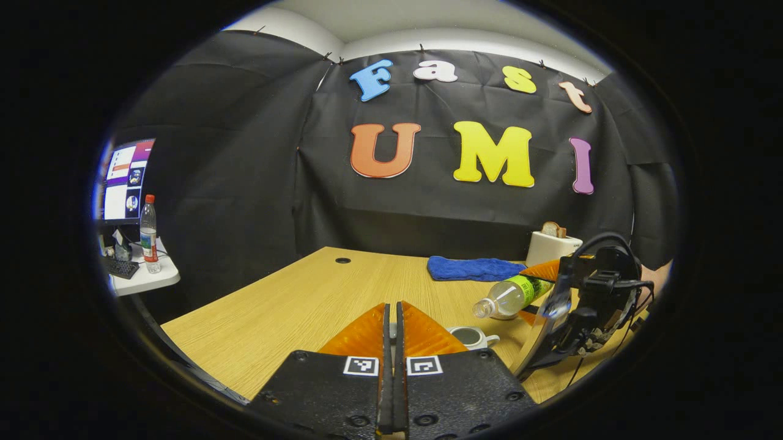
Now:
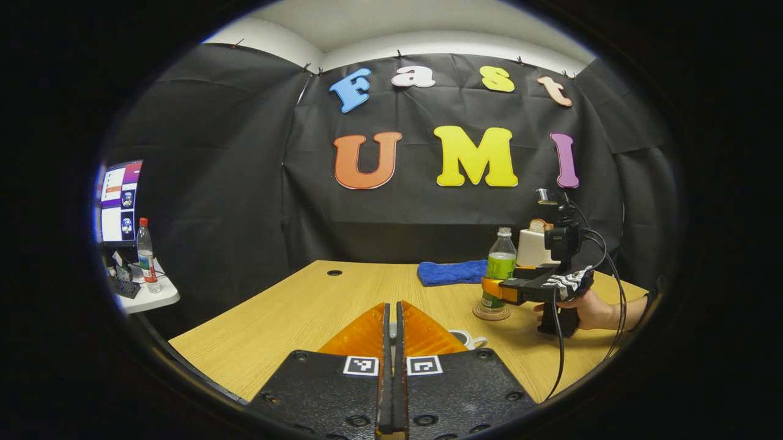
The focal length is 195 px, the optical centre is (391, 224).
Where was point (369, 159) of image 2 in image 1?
[386, 149]
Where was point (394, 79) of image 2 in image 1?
[415, 72]
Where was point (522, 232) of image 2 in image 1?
[534, 234]
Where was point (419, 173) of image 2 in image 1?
[436, 166]
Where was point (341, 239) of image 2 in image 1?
[352, 226]
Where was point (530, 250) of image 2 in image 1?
[540, 252]
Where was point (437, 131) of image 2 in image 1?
[456, 125]
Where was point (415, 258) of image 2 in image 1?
[426, 251]
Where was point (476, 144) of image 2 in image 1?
[495, 142]
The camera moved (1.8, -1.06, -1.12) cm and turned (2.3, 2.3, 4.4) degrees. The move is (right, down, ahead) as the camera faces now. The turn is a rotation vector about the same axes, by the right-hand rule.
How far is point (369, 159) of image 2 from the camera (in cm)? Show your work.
Same point in image 1: (386, 149)
Lens distortion: too large to triangulate
Estimated depth: about 83.2 cm
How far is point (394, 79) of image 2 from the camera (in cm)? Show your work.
Same point in image 1: (415, 72)
Lens distortion: too large to triangulate
Estimated depth: about 77.8 cm
